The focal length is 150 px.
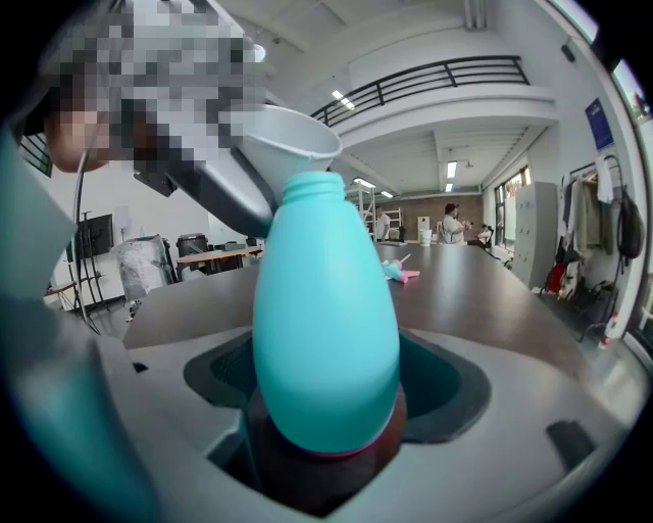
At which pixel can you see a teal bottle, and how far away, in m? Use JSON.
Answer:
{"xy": [323, 327], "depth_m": 0.045}

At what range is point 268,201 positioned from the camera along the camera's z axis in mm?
73

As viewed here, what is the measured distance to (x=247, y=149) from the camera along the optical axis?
0.198ft

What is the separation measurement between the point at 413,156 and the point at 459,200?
2.575 metres

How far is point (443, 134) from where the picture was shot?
175.3 cm

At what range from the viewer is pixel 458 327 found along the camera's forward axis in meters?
0.147

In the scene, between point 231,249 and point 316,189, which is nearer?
point 316,189

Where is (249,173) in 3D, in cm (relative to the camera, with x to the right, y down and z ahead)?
(-4.1, -4.2, 6.7)

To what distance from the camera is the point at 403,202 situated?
486.6 centimetres

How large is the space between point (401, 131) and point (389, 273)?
2477mm

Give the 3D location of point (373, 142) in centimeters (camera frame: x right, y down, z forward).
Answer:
(71.8, -184.1, 210.4)

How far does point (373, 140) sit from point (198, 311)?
9.241 feet

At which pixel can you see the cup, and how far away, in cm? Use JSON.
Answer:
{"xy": [291, 134], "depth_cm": 10.1}

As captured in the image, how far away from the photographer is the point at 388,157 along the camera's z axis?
286.4cm

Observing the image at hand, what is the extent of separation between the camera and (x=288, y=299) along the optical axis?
1.85 inches

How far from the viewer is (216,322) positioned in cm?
19.8

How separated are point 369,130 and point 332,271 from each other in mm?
2819

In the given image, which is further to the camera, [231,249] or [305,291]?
[231,249]

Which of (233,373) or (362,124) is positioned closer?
(233,373)
